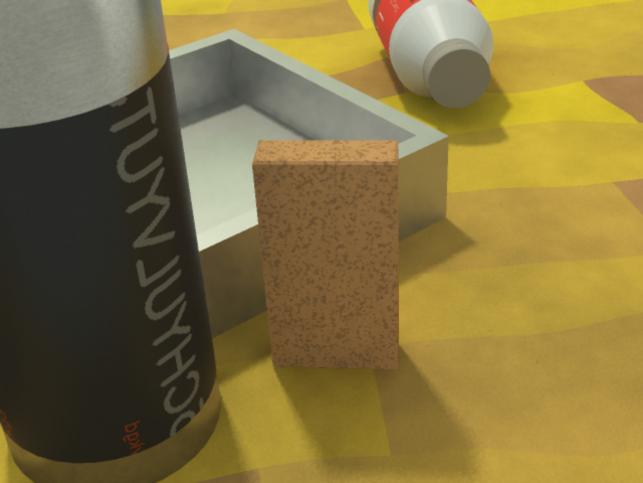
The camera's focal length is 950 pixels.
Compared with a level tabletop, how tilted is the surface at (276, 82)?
90°
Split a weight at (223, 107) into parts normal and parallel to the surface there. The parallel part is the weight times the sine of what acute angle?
0°
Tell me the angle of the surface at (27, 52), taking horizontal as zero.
90°
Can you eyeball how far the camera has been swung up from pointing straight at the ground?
55°
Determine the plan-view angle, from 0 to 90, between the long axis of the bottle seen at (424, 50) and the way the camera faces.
6°
